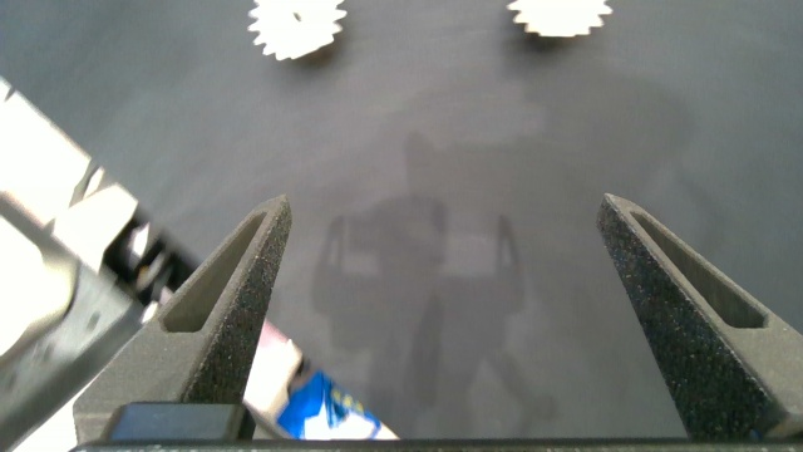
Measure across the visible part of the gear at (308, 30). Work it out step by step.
Physical size: about 5.4 cm
Endpoints: (250, 30), (340, 30)
Size in the image = 340 - 250 = 90 px
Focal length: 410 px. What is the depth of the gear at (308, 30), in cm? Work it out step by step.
Depth = focal length * physical size / size in the image = 410 * 5.4 / 90 = 24.6 cm
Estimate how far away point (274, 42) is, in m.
0.235
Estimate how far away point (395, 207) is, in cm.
24.9
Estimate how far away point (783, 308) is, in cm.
25.0
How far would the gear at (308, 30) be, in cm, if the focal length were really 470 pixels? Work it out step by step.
Depth = focal length * physical size / size in the image = 470 * 5.4 / 90 = 28.2 cm
